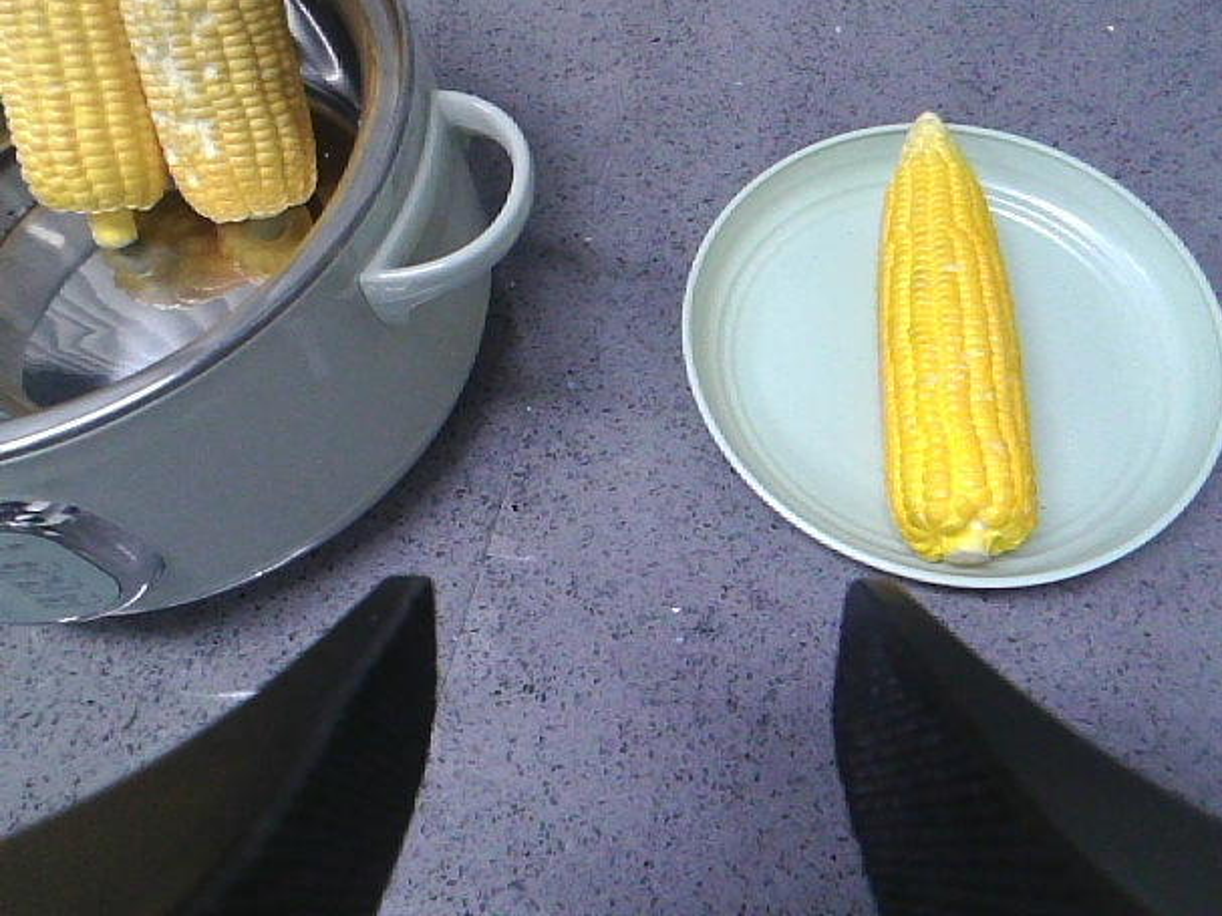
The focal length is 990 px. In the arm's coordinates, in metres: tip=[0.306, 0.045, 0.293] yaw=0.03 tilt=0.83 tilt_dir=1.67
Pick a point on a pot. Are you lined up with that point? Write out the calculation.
Pot: pixel (190, 443)
Where the gripper would land if it went straight down: (684, 800)
Offset right in the image ≈ -0.128 m
Offset up in the image ≈ 0.079 m
Image right, in the arm's axes = (cos(yaw), sin(yaw)) = (cos(0.03), sin(0.03)) = (1.000, 0.030)
Image up, in the arm's axes = (-sin(yaw), cos(yaw)) = (-0.030, 1.000)
Move = offset right · image right + offset up · image up = -0.128 · (1.000, 0.030) + 0.079 · (-0.030, 1.000) = (-0.130, 0.075) m
New position = tip + move = (0.306, 0.045) + (-0.130, 0.075) = (0.176, 0.120) m
Distance to move = √((-0.130)² + 0.075²) = 0.150 m
Lined up (within 0.02 m)? 0.150 ≥ 0.02, so no
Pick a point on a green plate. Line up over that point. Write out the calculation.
Green plate: pixel (1130, 373)
Where the gripper would land if it went straight down: (684, 800)
Offset right in the image ≈ 0.167 m
Offset up in the image ≈ 0.149 m
Image right, in the arm's axes = (cos(yaw), sin(yaw)) = (cos(0.03), sin(0.03)) = (1.000, 0.030)
Image up, in the arm's axes = (-sin(yaw), cos(yaw)) = (-0.030, 1.000)
Move = offset right · image right + offset up · image up = 0.167 · (1.000, 0.030) + 0.149 · (-0.030, 1.000) = (0.163, 0.154) m
New position = tip + move = (0.306, 0.045) + (0.163, 0.154) = (0.469, 0.199) m
Distance to move = √(0.163² + 0.154²) = 0.224 m
Lined up before the move (within 0.02 m)? 0.224 ≥ 0.02, so no
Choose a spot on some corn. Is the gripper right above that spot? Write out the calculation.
Corn: pixel (959, 453)
Where the gripper would land if it went straight down: (684, 800)
Offset right in the image ≈ 0.090 m
Offset up in the image ≈ 0.100 m
Image right, in the arm's axes = (cos(yaw), sin(yaw)) = (cos(0.03), sin(0.03)) = (1.000, 0.030)
Image up, in the arm's axes = (-sin(yaw), cos(yaw)) = (-0.030, 1.000)
Move = offset right · image right + offset up · image up = 0.090 · (1.000, 0.030) + 0.100 · (-0.030, 1.000) = (0.087, 0.103) m
New position = tip + move = (0.306, 0.045) + (0.087, 0.103) = (0.393, 0.148) m
Distance to move = √(0.087² + 0.103²) = 0.135 m
Lined up (within 0.02 m)? 0.135 ≥ 0.02, so no
